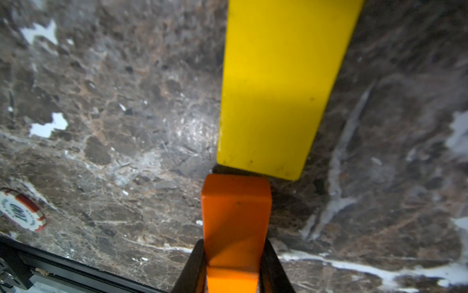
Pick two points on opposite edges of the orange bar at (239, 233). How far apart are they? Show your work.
Actual span ≈ 2.8 cm
Edge pixels: (203, 233), (266, 233)
Span in the image = 266 - 203 = 63 px
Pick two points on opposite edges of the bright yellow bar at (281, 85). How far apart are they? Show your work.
Actual span ≈ 2.9 cm
Edge pixels: (223, 80), (330, 90)
Span in the image = √((330 - 223)² + (90 - 80)²) = 107 px
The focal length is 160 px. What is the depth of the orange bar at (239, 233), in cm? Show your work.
Distance = focal length × actual span / span in the image = 160 × 2.8 / 63 = 7.1 cm
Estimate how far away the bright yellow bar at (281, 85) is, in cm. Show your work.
Distance = focal length × actual span / span in the image = 160 × 2.9 / 107 = 4.3 cm
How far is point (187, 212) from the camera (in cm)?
9.6
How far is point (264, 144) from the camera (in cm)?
5.3
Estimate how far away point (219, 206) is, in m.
0.068
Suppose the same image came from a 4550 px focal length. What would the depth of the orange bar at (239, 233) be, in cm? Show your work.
Distance = focal length × actual span / span in the image = 4550 × 2.8 / 63 = 202.2 cm
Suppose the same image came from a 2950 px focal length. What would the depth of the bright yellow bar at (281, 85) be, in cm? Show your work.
Distance = focal length × actual span / span in the image = 2950 × 2.9 / 107 = 80.0 cm
